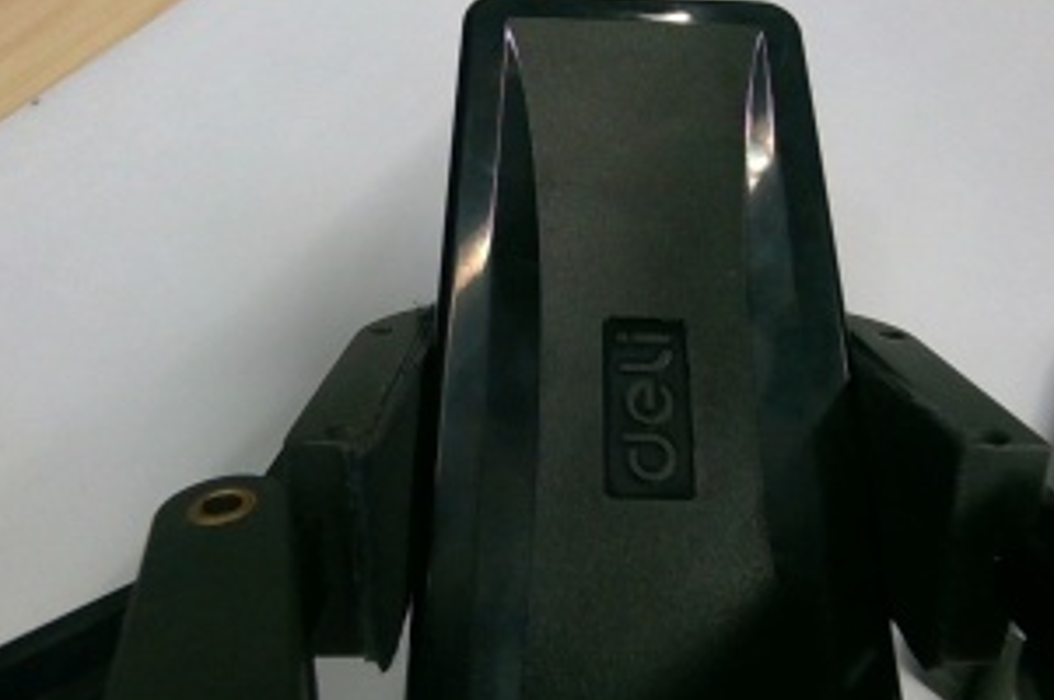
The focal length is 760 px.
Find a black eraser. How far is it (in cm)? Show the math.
Location: (642, 372)
Endpoints: (442, 365), (845, 365)
Span in the image = 845 − 442 = 403 px
Physical span ≈ 4.4 cm
Depth = focal length × physical span / span in the image = 760 × 4.4 / 403 = 8.3 cm
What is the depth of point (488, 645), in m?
0.068
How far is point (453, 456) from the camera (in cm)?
7.6
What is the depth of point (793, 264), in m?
0.088
